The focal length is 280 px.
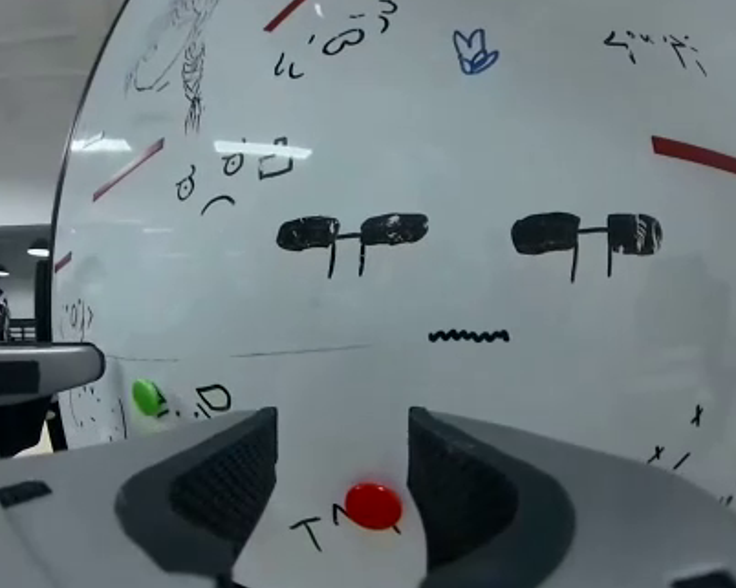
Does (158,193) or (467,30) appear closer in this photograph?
(467,30)

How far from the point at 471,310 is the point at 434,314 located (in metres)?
0.017

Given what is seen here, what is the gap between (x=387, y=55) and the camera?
0.131 metres

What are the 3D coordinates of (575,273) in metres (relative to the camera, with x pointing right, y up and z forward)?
(0.094, 0.008, 0.111)

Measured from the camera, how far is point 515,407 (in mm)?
116

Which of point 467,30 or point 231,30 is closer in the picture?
point 467,30

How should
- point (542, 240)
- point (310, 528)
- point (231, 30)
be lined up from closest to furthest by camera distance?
point (542, 240), point (310, 528), point (231, 30)

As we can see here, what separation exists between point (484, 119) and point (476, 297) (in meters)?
0.089

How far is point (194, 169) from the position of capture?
0.164 m

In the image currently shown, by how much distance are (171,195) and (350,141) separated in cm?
14.2

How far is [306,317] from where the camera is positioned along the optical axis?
141 mm

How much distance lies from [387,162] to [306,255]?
2.53 inches

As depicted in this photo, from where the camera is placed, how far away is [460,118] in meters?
0.123

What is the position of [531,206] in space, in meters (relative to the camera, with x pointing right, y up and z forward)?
(0.076, 0.039, 0.115)

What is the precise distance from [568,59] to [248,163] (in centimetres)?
20.2

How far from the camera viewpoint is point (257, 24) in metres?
0.156

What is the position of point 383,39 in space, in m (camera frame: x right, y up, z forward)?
(0.013, 0.156, 0.132)

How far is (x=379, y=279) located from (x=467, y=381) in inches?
2.46

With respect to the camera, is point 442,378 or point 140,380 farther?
point 140,380

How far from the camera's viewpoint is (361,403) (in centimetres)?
13.3

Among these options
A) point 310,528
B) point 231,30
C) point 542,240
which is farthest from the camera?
point 231,30

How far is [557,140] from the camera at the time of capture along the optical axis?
4.38 inches

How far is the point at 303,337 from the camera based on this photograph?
141 mm
